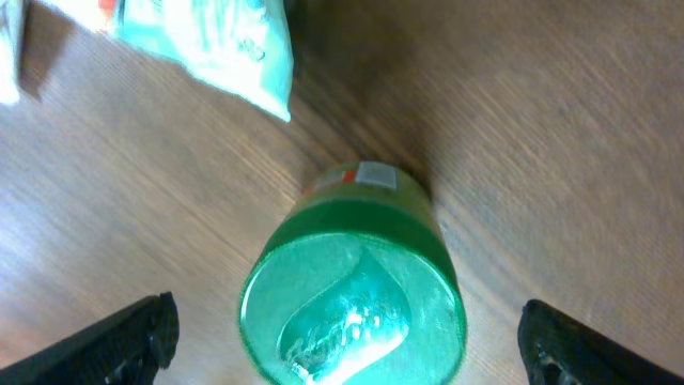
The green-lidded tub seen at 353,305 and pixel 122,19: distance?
0.143 metres

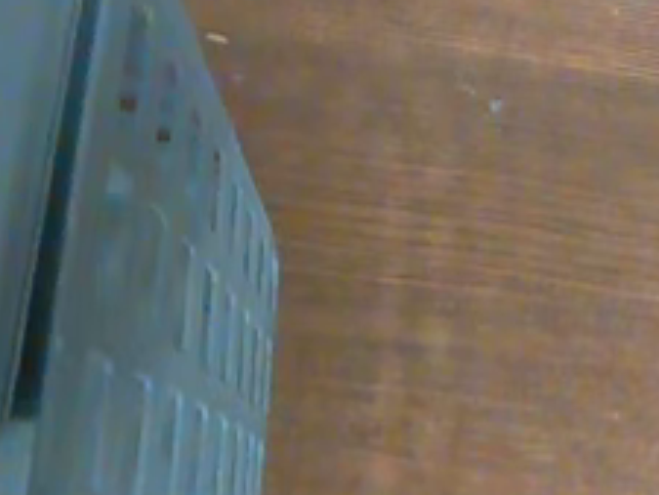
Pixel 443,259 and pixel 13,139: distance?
0.280 metres

